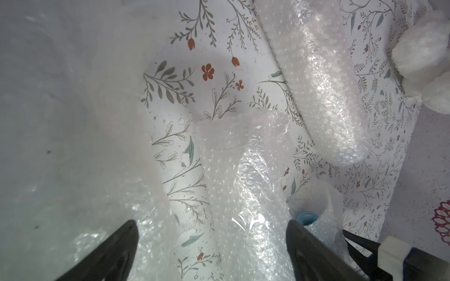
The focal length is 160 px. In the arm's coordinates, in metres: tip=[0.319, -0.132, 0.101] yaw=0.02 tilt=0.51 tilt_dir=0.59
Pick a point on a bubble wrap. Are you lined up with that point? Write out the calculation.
Bubble wrap: at (302, 24)
Going straight down, the gripper lands at: (178, 170)
Offset right in the picture ≈ 0.125 m
Offset up in the picture ≈ 0.145 m
Picture right, in the arm's axes = (cos(yaw), sin(yaw)) = (cos(0.02), sin(0.02)) = (1.000, 0.020)
Picture up, in the arm's axes = (-sin(yaw), cos(yaw)) = (-0.020, 1.000)
Move = offset right × picture right + offset up × picture up = 0.125 × (1.000, 0.020) + 0.145 × (-0.020, 1.000) = (0.122, 0.147) m
New position = tip + move = (0.319, -0.132) + (0.122, 0.147) = (0.441, 0.015) m
Distance to move = √(0.122² + 0.147²) = 0.191 m
Lined up (within 0.02 m)? 0.191 ≥ 0.02, so no
